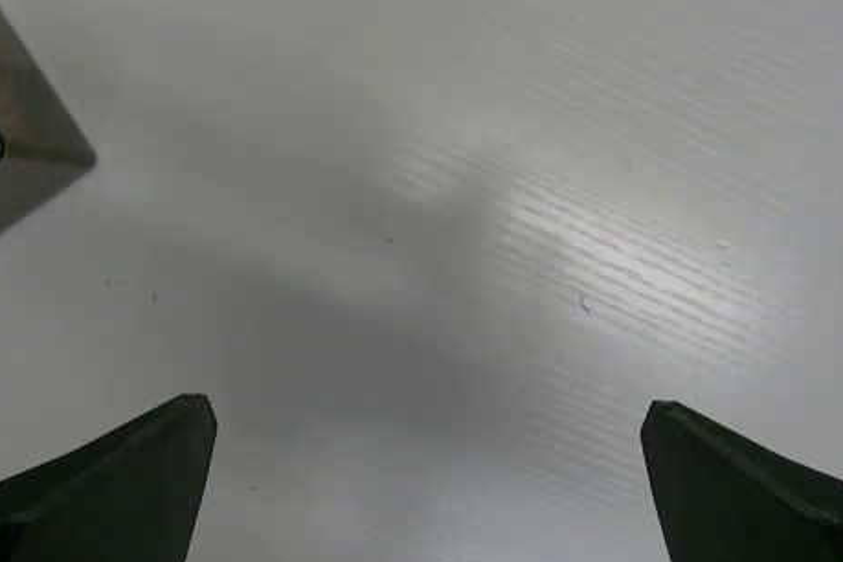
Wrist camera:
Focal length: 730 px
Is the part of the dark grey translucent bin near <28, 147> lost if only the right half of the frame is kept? Yes.
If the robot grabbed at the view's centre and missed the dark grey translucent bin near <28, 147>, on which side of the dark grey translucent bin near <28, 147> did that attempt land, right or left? Right.
